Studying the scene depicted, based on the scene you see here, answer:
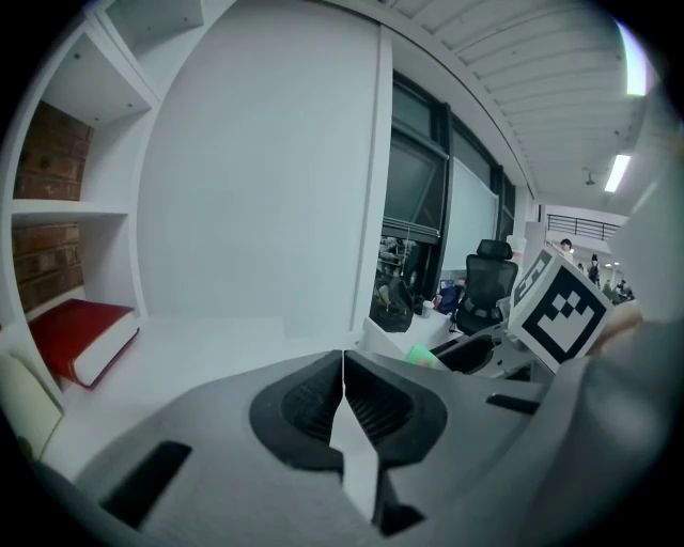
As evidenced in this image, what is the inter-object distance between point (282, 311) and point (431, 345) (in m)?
1.23

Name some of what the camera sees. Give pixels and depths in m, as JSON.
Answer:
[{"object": "green box", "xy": [424, 356], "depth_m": 0.181}]

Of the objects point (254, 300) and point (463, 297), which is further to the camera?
point (463, 297)

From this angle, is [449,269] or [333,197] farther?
[449,269]

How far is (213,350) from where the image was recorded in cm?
23.2

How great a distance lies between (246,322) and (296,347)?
0.14m

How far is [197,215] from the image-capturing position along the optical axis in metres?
0.47

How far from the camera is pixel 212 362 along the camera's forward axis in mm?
218

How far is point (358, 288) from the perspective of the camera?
819 mm

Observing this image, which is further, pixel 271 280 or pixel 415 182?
pixel 415 182

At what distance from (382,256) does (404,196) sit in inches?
23.99

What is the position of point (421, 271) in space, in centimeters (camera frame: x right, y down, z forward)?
(83.2, -1.0, 159.8)

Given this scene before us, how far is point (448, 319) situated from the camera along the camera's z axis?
1.26 m

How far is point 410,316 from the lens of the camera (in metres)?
1.03

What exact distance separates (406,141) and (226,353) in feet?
5.50

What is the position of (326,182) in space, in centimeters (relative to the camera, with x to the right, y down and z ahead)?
(-6.9, -39.3, 64.3)

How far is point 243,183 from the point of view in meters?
0.52

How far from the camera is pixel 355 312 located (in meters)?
0.85
